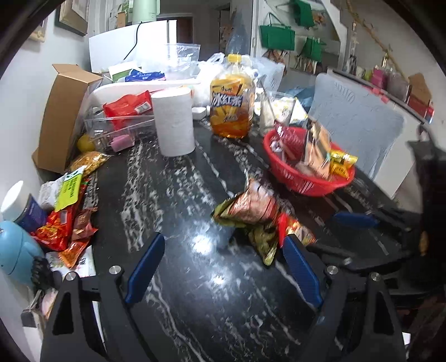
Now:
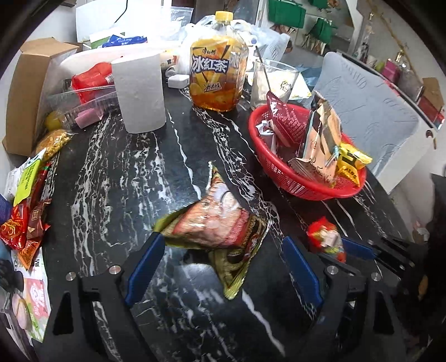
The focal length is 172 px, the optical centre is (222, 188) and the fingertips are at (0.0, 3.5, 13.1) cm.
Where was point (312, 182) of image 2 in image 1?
[312, 179]
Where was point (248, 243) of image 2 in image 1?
[276, 220]
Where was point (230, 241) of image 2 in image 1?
[266, 216]
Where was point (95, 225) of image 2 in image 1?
[149, 225]
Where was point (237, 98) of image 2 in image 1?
[249, 125]
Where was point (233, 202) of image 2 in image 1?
[264, 192]
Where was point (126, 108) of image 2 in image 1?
[163, 135]
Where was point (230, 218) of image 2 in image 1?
[265, 201]
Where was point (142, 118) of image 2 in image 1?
[177, 144]
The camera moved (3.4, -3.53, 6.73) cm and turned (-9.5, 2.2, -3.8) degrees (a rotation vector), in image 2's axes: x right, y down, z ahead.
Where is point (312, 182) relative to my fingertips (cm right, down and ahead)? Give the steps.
Same point in image 1: (312, 179)
Lens distortion: large, but it has little effect on this depth
Without the rotation = (312, 179) rotated by (9.5, -2.2, 3.8) degrees = (307, 156)
Disparity in y = 156 - 182 = -26 px
Pixels from centre = 156 - 188 = -32 px
Depth = (focal length * move down - pixels from centre * move ahead) / disparity = (172 * (-3.53) - (-32) * 6.73) / (-26) = (-607.16 - (-215.36)) / (-26) = -391.8 / (-26) = 15.1 cm
Right of the camera ≈ 8.8 cm
Down from the camera ≈ -0.6 cm
Offset = (right, down, depth) - fingertips = (8.8, -0.6, 15.1) - (0.0, 3.5, 13.1) = (8.8, -4.1, 2.0) cm
Would closing now pinch that exact spot? no
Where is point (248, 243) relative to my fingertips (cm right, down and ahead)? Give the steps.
Same point in image 1: (276, 220)
Lens distortion: small
Without the rotation = (276, 220) rotated by (9.5, -2.2, 3.8) degrees = (267, 194)
Disparity in y = 194 - 243 = -49 px
Pixels from centre = 194 - 188 = 6 px
Depth = (focal length * move down - pixels from centre * move ahead) / disparity = (172 * (-3.53) - 6 * 6.73) / (-49) = (-607.16 - 40.38) / (-49) = -647.54 / (-49) = 13.2 cm
Right of the camera ≈ 2.1 cm
Down from the camera ≈ 4.5 cm
Offset = (right, down, depth) - fingertips = (2.1, 4.5, 13.2) - (0.0, 3.5, 13.1) = (2.1, 1.0, 0.1) cm
Would closing now pinch that exact spot? maybe
